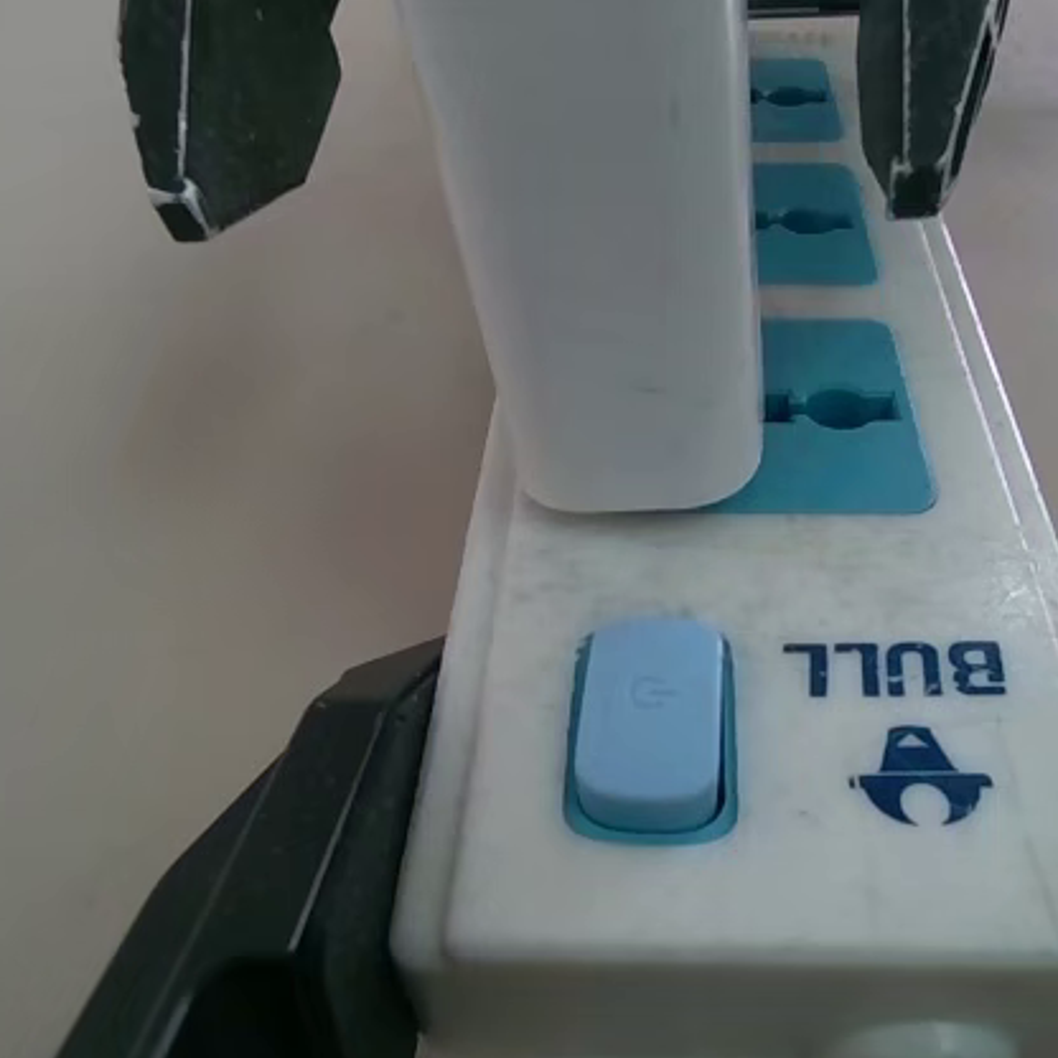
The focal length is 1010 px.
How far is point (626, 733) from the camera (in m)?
0.08
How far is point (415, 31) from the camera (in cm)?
6.8
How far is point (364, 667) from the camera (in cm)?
8.9
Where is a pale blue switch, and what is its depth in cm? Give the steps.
Position in the image: (647, 756)
Endpoints: (578, 721), (720, 728)
Span in pixels = √((720 - 578)² + (728 - 721)²) = 142 px
Actual span ≈ 1.1 cm
Depth = focal length × actual span / span in pixels = 1010 × 1.1 / 142 = 7.8 cm
